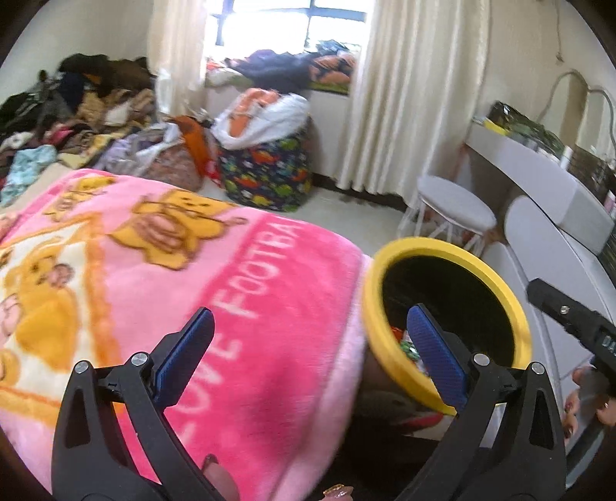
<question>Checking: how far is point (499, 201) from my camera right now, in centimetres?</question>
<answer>112.8</answer>
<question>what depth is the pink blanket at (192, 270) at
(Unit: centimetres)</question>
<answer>26.7</answer>
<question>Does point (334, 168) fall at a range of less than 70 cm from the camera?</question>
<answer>nope</answer>
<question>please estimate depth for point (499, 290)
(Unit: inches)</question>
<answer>11.2</answer>
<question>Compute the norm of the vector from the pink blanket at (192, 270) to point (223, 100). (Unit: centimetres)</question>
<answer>160.0</answer>
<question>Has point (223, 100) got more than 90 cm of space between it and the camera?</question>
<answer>yep</answer>
